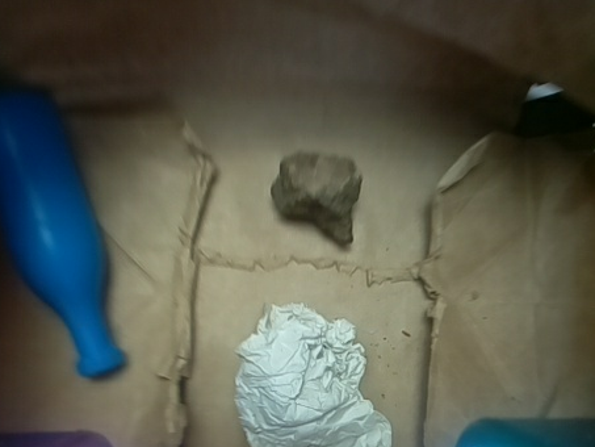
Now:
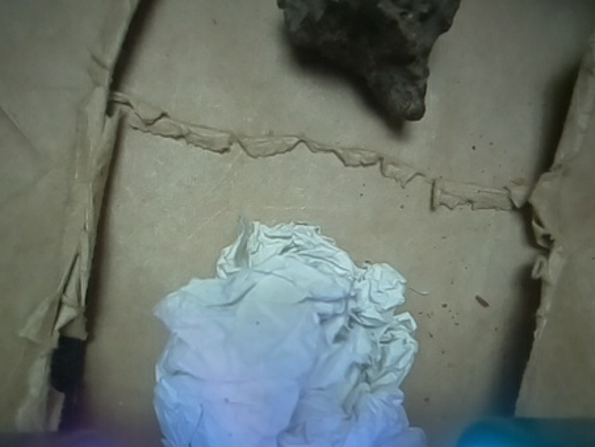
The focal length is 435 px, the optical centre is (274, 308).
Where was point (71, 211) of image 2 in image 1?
[176, 309]
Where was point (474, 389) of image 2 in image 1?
[410, 385]
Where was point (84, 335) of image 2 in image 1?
[188, 375]
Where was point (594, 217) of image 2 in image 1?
[463, 277]
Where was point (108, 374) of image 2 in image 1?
[200, 396]
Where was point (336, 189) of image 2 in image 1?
[314, 282]
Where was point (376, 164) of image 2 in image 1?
[333, 266]
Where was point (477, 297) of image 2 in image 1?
[403, 331]
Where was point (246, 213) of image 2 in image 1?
[266, 300]
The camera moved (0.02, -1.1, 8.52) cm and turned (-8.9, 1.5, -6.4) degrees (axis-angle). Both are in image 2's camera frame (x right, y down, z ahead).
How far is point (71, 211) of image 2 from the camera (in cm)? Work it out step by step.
Match in image 1: (176, 309)
Lens distortion: small
Corrected for the turn = (176, 309) rotated by (8.9, -1.5, 6.4) degrees = (167, 229)
Parallax in x = 167 - 71 = 96 px
Pixels from centre = 167 - 274 = -107 px
Depth = (focal length · move right - pixels from centre · move ahead) / parallax = (435 · 0.02 - (-107) · 8.52) / 96 = (8.7 - (-911.64)) / 96 = 920.34 / 96 = 9.6 cm
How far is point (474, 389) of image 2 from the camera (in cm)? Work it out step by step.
Match in image 1: (410, 385)
Lens distortion: small
Corrected for the turn = (410, 385) rotated by (8.9, -1.5, 6.4) degrees = (390, 330)
Parallax in x = 390 - 474 = -84 px
Pixels from centre = 390 - 274 = 116 px
Depth = (focal length · move right - pixels from centre · move ahead) / parallax = (435 · 0.02 - 116 · 8.52) / (-84) = (8.7 - 988.32) / (-84) = -979.62 / (-84) = 11.7 cm
